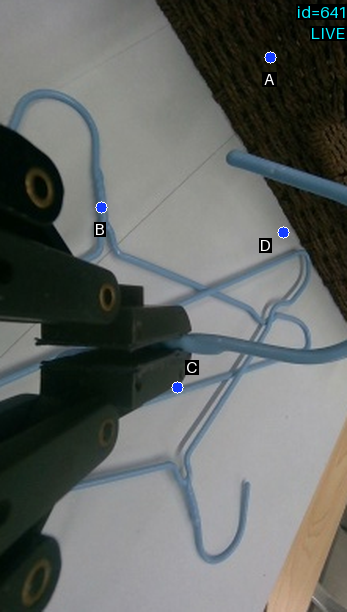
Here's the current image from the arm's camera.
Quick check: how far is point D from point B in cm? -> I get 17.9 cm.
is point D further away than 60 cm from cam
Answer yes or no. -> No
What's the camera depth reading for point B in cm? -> 21.5 cm.
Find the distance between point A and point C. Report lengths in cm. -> Approximately 24.0 cm.
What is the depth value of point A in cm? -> 23.6 cm from the camera.
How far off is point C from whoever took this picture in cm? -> About 24.5 cm from the camera.
